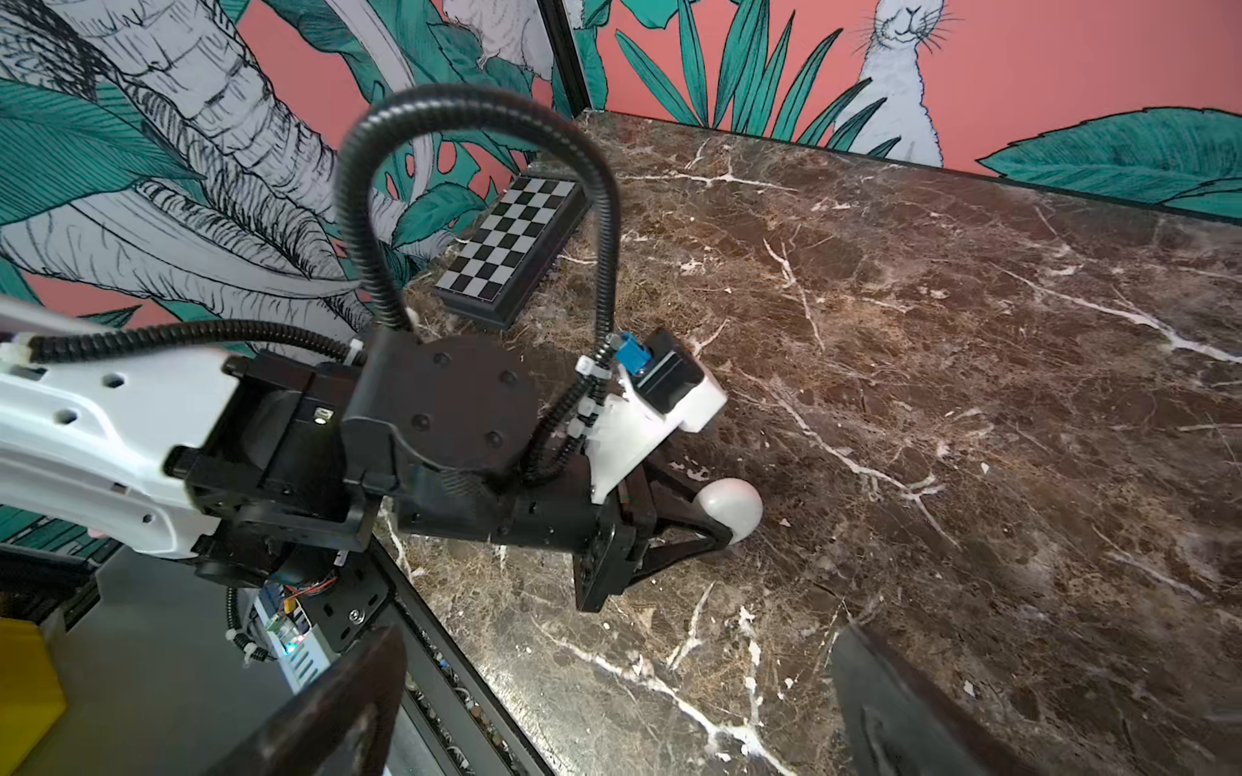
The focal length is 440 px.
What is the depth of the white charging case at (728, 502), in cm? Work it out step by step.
True size ~ 4.4 cm
Edges: (710, 483), (754, 529)
Apparent size = sqrt((754 - 710)**2 + (529 - 483)**2) = 64 px
Distance = focal length * true size / apparent size = 440 * 4.4 / 64 = 30.3 cm
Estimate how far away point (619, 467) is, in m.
0.24
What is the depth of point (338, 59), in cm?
55.6
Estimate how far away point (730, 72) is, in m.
0.64
